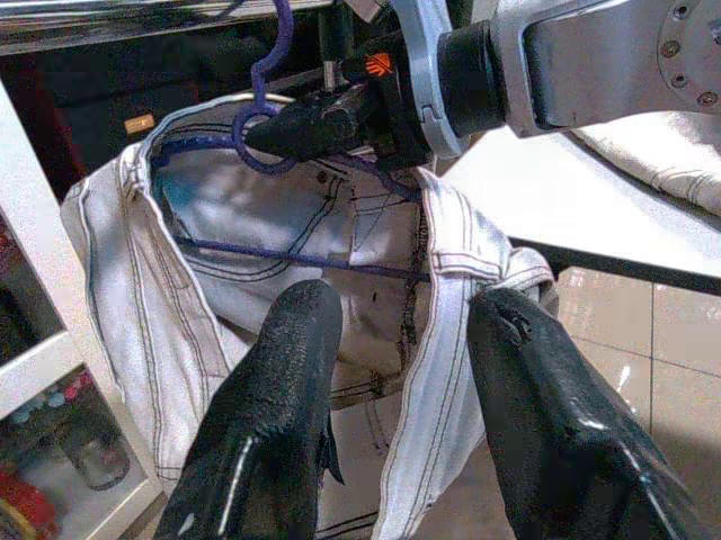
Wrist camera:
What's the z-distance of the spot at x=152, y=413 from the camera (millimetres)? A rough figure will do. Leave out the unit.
297

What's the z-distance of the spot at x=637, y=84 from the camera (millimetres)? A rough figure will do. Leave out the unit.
175

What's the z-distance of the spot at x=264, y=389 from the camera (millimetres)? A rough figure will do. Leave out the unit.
64

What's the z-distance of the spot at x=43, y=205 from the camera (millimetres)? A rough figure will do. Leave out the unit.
583

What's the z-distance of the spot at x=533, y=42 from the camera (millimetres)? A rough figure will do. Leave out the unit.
182

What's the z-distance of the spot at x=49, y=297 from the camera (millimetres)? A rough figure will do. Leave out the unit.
618

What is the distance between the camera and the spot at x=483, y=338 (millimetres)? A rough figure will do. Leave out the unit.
90

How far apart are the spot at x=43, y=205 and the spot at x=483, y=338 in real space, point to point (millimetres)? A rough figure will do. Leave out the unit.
663

